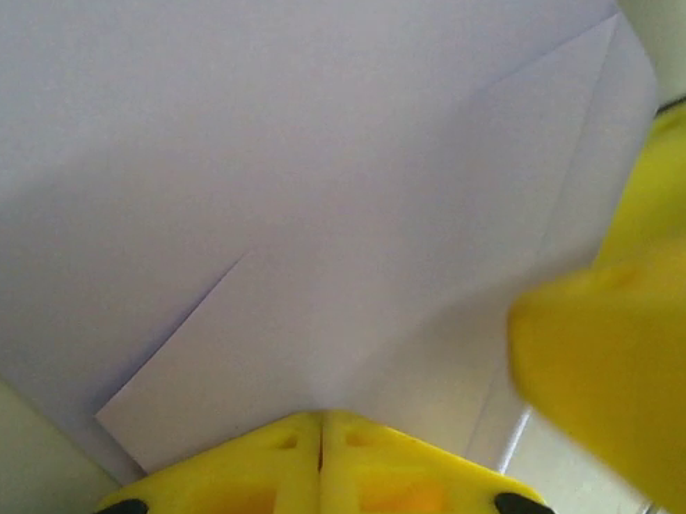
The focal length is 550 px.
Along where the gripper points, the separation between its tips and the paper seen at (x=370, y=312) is 1.3 cm.
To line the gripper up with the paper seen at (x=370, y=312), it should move 0.9 cm right and 1.7 cm up.
